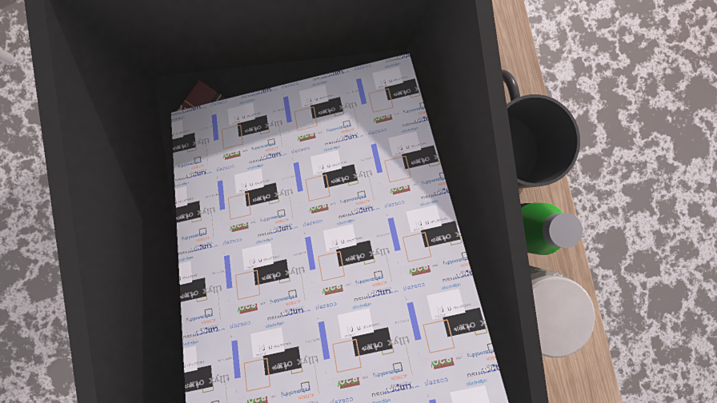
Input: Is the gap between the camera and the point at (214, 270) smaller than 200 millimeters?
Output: No.
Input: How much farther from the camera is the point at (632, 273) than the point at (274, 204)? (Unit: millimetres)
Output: Approximately 1127 millimeters.
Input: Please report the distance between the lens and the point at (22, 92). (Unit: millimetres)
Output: Approximately 1356 millimeters.
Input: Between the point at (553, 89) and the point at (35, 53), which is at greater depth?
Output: The point at (553, 89).
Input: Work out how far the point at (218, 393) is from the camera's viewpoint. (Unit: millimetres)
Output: Approximately 332 millimeters.
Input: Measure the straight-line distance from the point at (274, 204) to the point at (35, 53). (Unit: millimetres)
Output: Approximately 181 millimeters.
